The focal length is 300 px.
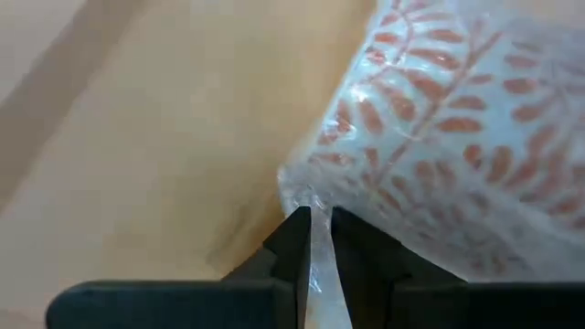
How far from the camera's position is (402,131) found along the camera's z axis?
11.1 centimetres

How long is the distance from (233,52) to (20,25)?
0.069 m

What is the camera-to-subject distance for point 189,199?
0.119 m

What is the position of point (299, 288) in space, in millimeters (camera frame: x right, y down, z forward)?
(1, 26, 63)

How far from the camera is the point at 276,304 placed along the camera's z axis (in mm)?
35

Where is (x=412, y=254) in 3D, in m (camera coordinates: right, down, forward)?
(0.027, 0.020, 0.069)

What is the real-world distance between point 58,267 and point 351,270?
10.2 cm

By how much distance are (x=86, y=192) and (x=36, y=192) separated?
14mm

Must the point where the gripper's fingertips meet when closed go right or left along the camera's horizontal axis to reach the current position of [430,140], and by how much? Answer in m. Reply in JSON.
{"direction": "right", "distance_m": 0.041}

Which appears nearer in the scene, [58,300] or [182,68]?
[58,300]

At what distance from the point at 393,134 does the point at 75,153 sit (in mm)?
115

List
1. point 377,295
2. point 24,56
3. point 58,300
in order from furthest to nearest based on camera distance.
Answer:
point 24,56
point 377,295
point 58,300

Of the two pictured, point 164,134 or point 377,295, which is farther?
point 164,134

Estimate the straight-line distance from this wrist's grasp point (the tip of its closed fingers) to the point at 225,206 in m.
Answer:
0.042

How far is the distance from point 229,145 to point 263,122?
0.058ft

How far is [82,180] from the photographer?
0.104 metres

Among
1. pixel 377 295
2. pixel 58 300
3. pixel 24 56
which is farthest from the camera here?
pixel 24 56

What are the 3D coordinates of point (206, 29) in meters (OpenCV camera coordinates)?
(-0.035, -0.055, 0.117)

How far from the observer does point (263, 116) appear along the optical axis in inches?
5.03

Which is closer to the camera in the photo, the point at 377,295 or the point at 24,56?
the point at 377,295

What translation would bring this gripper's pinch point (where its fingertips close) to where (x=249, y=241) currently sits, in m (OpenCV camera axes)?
(-0.030, 0.013, 0.019)

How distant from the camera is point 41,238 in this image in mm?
101

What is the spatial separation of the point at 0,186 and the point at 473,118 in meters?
0.166

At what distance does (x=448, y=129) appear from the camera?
11.2 cm

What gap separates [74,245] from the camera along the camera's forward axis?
105 millimetres

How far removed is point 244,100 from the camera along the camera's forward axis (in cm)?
12.5
